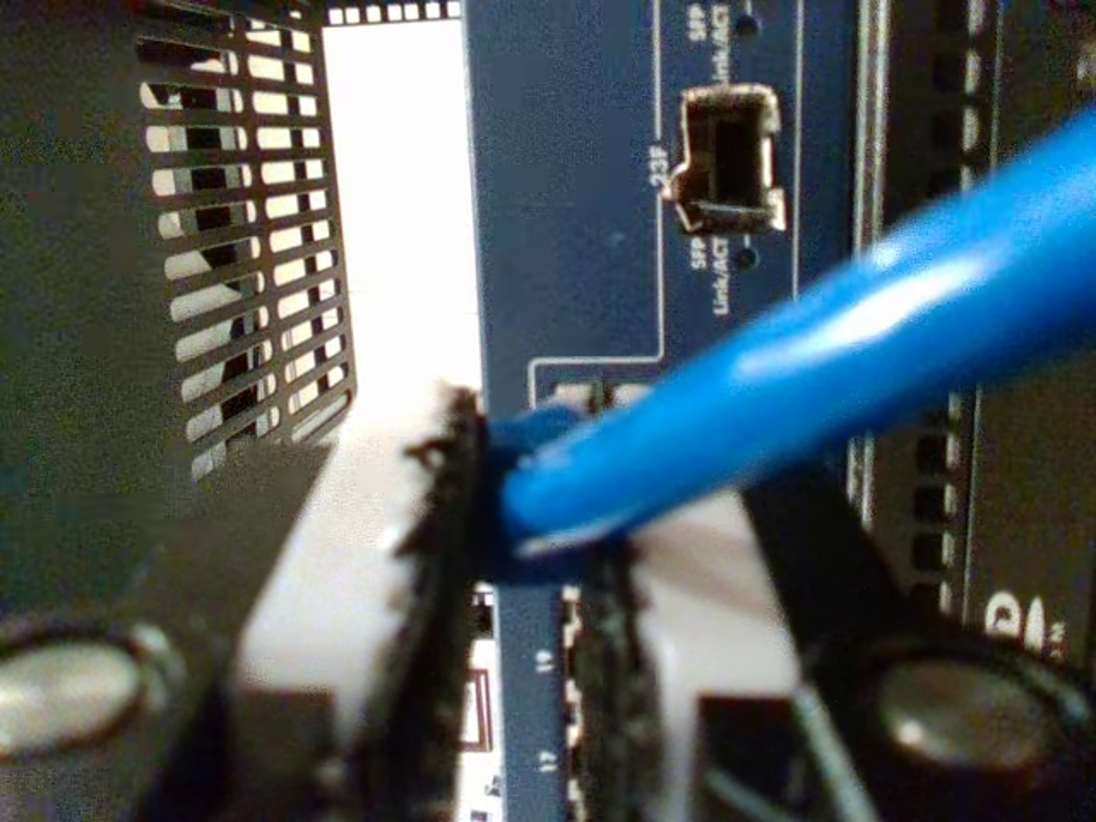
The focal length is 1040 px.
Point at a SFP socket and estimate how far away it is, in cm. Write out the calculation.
Position in the image: (728, 163)
Edges: (716, 84), (726, 234)
Apparent size = √((726 - 716)² + (234 - 84)²) = 150 px
Real size ≈ 1.6 cm
Depth = focal length × real size / apparent size = 1040 × 1.6 / 150 = 11.1 cm
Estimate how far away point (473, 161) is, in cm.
12.1
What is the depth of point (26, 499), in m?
0.281
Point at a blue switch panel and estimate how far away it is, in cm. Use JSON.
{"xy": [565, 225], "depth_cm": 12.1}
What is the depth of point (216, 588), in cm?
7.0
